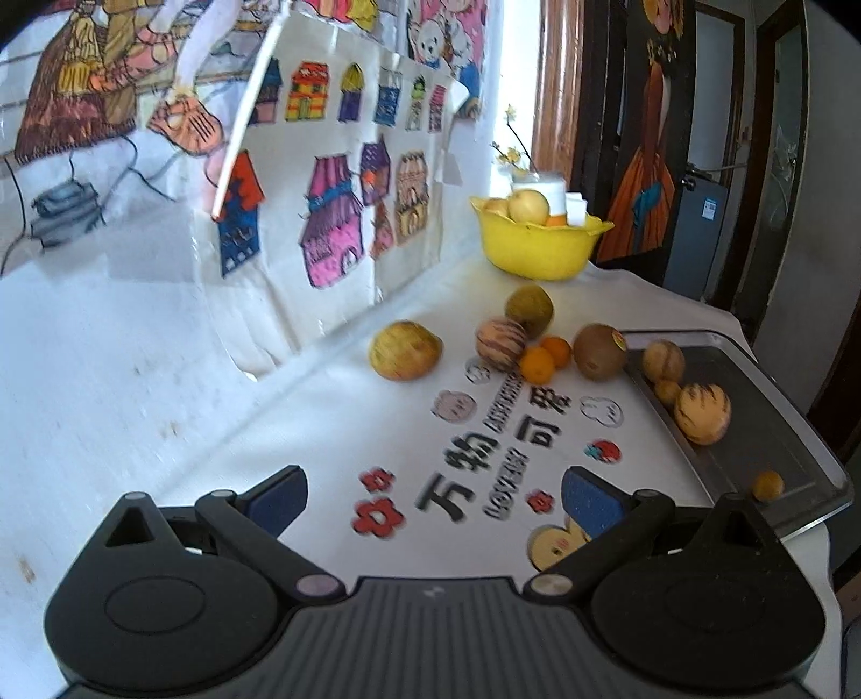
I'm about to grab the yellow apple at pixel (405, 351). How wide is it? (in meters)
~0.055 meters
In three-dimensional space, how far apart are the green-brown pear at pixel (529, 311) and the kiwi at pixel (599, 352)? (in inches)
~3.5 inches
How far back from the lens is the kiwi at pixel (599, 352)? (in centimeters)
~34.4 centimeters
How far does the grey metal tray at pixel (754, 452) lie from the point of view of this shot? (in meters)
~0.278 meters
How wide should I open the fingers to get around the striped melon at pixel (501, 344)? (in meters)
~0.045 meters
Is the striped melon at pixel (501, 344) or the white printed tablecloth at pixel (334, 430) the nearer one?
the white printed tablecloth
